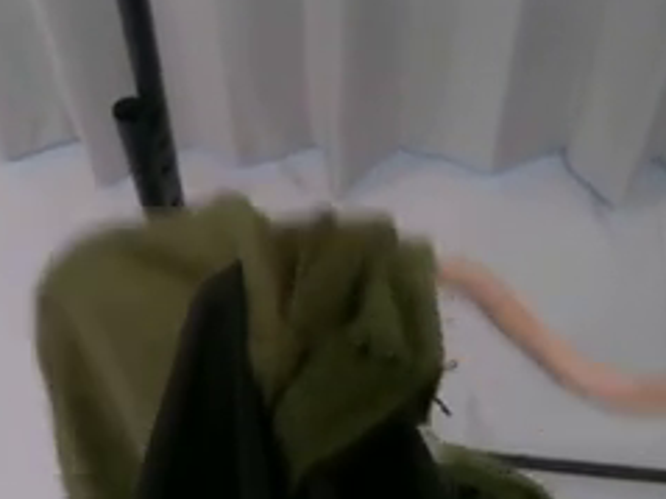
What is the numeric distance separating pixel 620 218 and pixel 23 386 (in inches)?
38.14

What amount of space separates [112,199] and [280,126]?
0.309 metres

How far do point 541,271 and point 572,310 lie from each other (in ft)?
0.256

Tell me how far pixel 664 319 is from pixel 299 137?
62.8 centimetres

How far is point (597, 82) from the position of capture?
55.85 inches

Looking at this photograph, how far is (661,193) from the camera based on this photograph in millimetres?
1548

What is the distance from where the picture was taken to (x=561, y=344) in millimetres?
1382

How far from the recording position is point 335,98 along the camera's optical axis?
4.583 feet

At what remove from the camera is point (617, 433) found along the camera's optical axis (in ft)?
4.297

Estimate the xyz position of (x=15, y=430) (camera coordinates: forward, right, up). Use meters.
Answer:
(1.288, -0.473, -0.271)

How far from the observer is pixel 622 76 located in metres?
1.373

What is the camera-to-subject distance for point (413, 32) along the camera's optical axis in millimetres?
1378

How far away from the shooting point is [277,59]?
4.633 ft

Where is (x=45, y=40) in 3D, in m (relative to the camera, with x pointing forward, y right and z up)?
(1.336, -0.431, 0.315)

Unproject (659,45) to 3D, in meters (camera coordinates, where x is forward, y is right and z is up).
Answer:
(1.295, 0.420, 0.264)

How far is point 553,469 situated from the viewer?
4.165ft

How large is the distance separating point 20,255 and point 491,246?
2.520 feet

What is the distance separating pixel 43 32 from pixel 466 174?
0.721m
